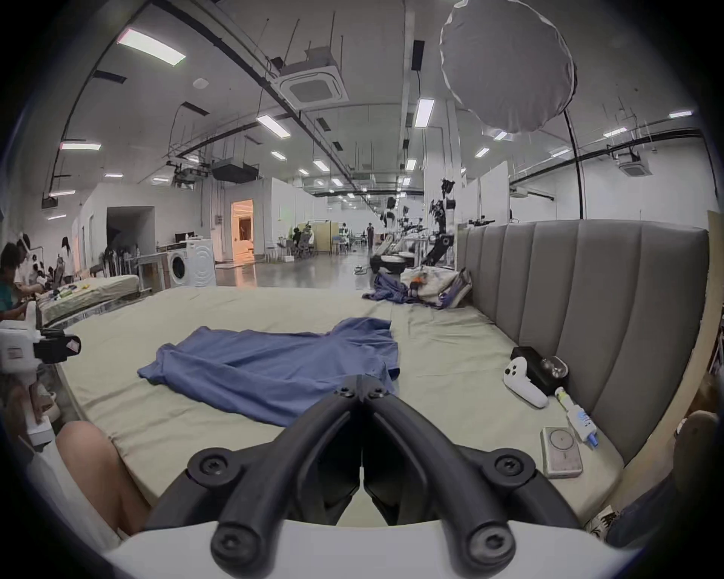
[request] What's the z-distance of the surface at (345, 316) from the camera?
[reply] 2.6 feet
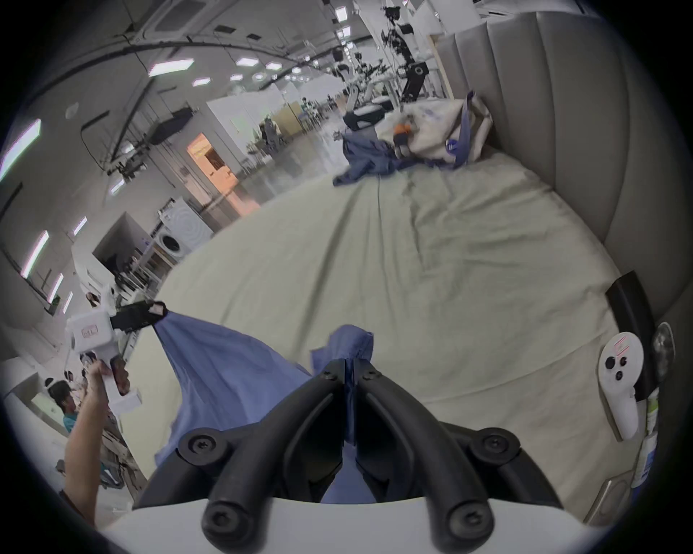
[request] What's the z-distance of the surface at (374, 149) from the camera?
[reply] 1.8 feet
